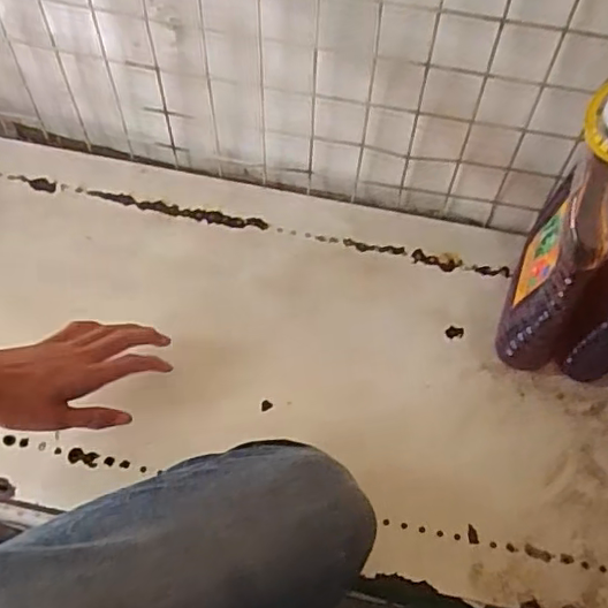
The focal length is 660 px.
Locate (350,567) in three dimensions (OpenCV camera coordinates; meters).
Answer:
(0.032, 0.180, 0.435)

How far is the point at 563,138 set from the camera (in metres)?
0.665

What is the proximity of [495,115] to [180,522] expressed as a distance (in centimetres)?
48.7

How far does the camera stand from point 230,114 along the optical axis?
74.2 cm

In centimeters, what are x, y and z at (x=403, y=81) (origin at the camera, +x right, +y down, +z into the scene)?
(9.6, -21.2, 65.1)

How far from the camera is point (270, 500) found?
430 mm

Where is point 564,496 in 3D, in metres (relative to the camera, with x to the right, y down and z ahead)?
(0.241, 0.179, 0.590)

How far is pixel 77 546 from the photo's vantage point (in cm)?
39.5

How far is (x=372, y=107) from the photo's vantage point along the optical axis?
68.6cm

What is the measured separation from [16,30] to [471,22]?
0.466 meters

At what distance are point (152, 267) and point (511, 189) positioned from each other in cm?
40.2

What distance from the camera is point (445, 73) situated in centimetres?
63.5

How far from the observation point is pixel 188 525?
411 mm

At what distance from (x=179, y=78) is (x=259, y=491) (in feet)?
1.517

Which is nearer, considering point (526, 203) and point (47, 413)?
point (47, 413)

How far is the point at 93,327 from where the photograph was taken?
0.610 meters

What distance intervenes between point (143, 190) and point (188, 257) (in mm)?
122

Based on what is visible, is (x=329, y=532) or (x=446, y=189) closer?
(x=329, y=532)

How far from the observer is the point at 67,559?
385mm

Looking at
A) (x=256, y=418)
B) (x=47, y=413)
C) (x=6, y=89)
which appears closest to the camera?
(x=47, y=413)

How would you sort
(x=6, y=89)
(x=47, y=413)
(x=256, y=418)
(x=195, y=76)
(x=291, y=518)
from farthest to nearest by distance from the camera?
(x=6, y=89), (x=195, y=76), (x=256, y=418), (x=47, y=413), (x=291, y=518)

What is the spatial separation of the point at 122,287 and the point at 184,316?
0.244 feet
